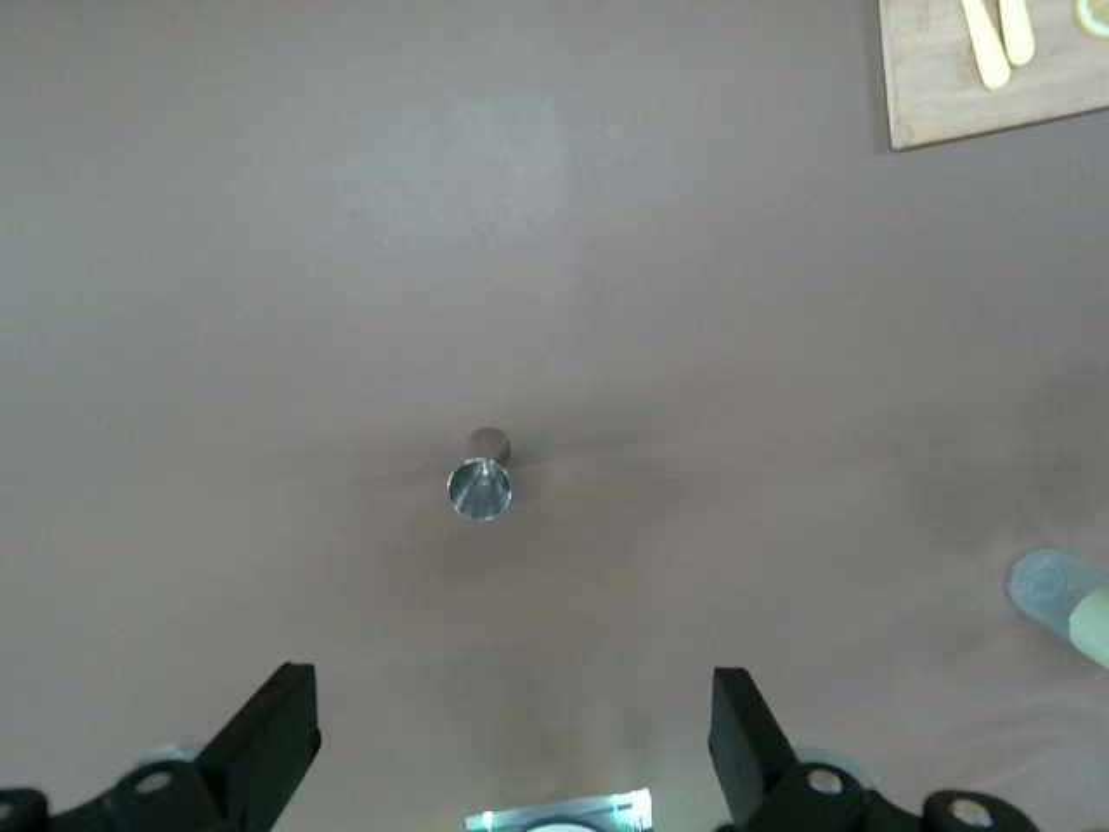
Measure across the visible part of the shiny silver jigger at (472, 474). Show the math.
Real size ≈ 4.3 cm
Opposite edges: (451, 474), (508, 474)
Apparent size = 508 − 451 = 57 px
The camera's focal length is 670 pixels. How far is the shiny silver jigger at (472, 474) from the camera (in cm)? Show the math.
Depth = focal length × real size ÷ apparent size = 670 × 4.3 ÷ 57 = 50.5 cm
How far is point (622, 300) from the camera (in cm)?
58.7
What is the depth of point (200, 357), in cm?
57.2
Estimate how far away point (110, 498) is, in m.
0.594
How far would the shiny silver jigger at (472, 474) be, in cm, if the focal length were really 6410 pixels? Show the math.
Depth = focal length × real size ÷ apparent size = 6410 × 4.3 ÷ 57 = 483.6 cm
